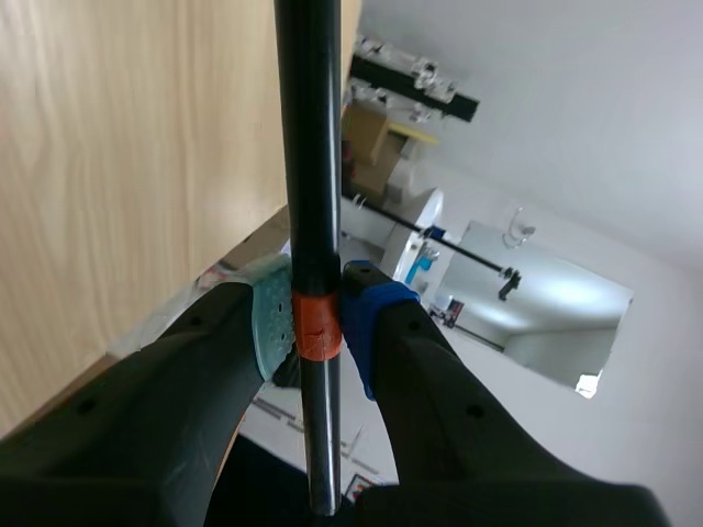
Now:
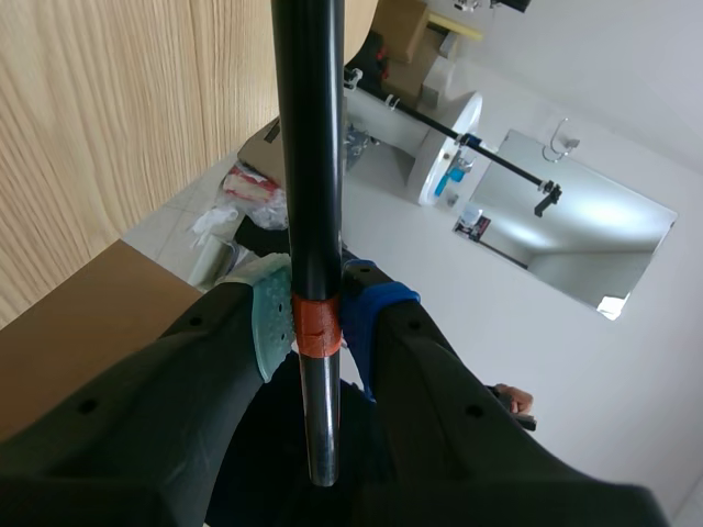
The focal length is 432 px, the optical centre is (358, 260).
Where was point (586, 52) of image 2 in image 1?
[529, 152]
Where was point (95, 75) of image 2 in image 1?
[102, 223]
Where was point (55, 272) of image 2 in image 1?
[51, 384]
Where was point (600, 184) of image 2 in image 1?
[559, 267]
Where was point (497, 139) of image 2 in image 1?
[459, 230]
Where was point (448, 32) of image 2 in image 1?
[408, 138]
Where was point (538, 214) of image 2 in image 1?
[503, 298]
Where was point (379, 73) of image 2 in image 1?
[346, 174]
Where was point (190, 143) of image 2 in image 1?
[174, 264]
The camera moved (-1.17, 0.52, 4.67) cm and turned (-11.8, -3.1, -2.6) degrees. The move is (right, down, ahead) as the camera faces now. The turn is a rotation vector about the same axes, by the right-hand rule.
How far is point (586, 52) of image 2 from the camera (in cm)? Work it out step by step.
Same point in image 1: (529, 152)
Lens distortion: small
With the camera's turn undone = (529, 152) rotated by (11.8, 3.1, 2.6) degrees = (579, 56)
Parallax in x = 579 − 586 = -7 px, too small to triangulate
Depth ≈ 170.1 cm
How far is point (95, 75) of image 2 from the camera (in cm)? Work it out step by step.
Same point in image 1: (102, 223)
Lens distortion: small
With the camera's turn undone = (102, 223) rotated by (11.8, 3.1, 2.6) degrees = (127, 122)
Parallax in y = 122 − 75 = 47 px
Pixels from centre = 122 − 260 = -138 px
Depth = (focal length × move down − pixels from centre × move ahead) / parallax = (432 × 0.52 − (-138) × 4.67) / 47 = (224.64 − (-644.46)) / 47 = 869.1 / 47 = 18.5 cm
